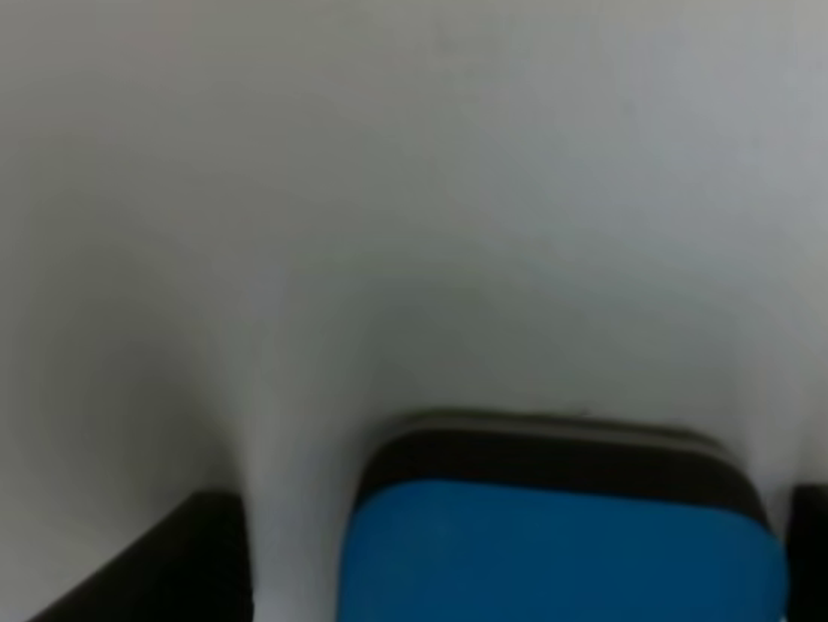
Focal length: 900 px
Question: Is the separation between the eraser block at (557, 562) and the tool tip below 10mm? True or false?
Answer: False

